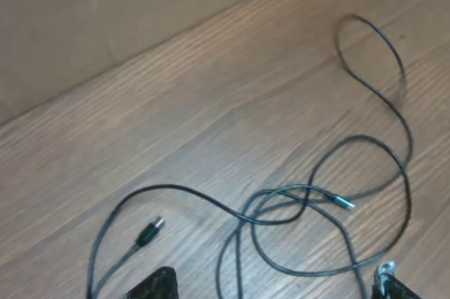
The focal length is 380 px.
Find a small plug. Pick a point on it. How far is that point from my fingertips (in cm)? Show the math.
Where the fingertips would meet: at (276, 289), depth ≈ 9.5 cm
Small plug: at (149, 232), depth ≈ 44.8 cm
Ahead = object depth − fingertip depth = 44.8 − 9.5 = 35.3 cm
Right of the fingertips ≈ -15.6 cm
Down from the fingertips ≈ 5.7 cm
Straight-line distance = √(ahead² + right² + down²) = √(35.3² + (-15.6)² + 5.7²) = 39.0 cm
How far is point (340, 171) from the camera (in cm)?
52.4
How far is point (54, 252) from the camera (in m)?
0.431
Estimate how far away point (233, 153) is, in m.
0.512
